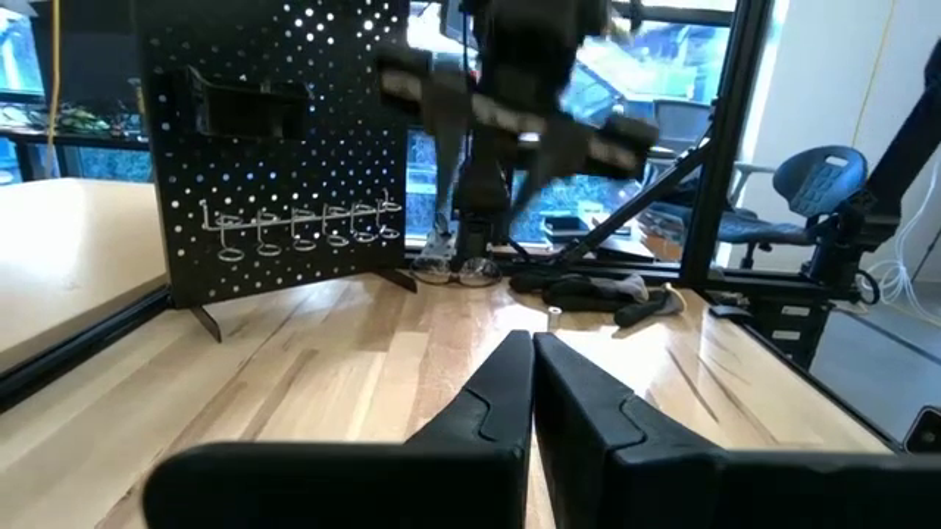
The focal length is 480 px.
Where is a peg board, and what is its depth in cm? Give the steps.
Position in the image: (256, 41)
Endpoints: (152, 154), (406, 154)
Span in the image = 406 - 152 = 254 px
Physical span: about 28.4 cm
Distance from the camera = focal length * physical span / span in the image = 480 * 28.4 / 254 = 53.7 cm
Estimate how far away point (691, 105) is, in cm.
314.2
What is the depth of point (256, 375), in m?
0.439
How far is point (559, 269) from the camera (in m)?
0.756
